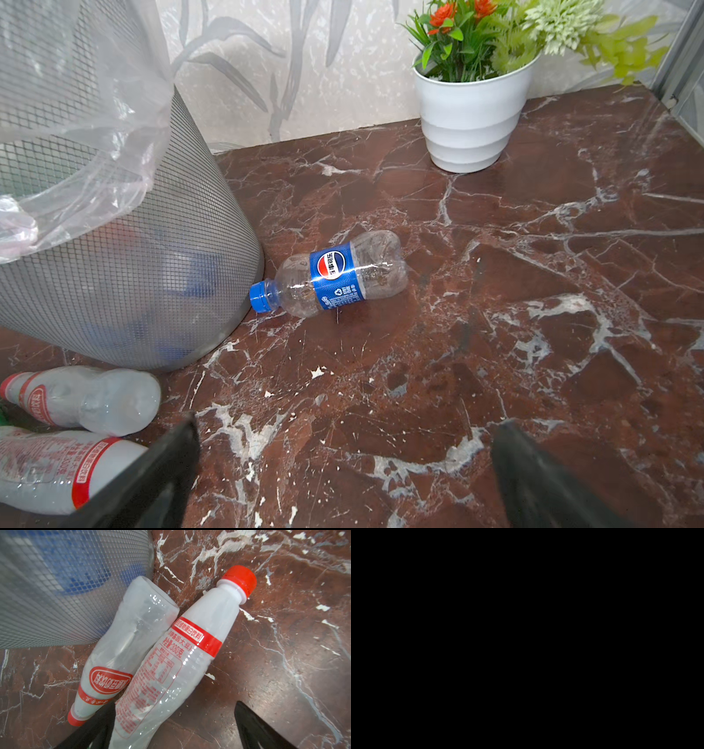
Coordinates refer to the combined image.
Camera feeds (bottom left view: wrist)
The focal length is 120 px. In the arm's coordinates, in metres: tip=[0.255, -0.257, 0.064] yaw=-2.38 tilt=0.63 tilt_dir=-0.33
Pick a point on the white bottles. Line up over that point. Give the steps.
White bottles: pixel (189, 653)
Spot straight below the gripper: (177, 704)
Gap right in the image ≈ 0.012 m
Gap up in the image ≈ 0.041 m
Image right, in the arm's axes = (cos(yaw), sin(yaw)) = (cos(-2.38), sin(-2.38)) = (-0.724, -0.690)
Image up, in the arm's axes = (-sin(yaw), cos(yaw)) = (0.690, -0.724)
Move = gap right × image right + gap up × image up = 0.012 × (-0.724, -0.690) + 0.041 × (0.690, -0.724) = (0.020, -0.038) m
New position = tip + move = (0.255, -0.257) + (0.020, -0.038) = (0.275, -0.295) m
Distance to move = √(0.020² + (-0.038)²) = 0.043 m
Lined up before the move (within 0.02 m)? 0.043 ≥ 0.02, so no
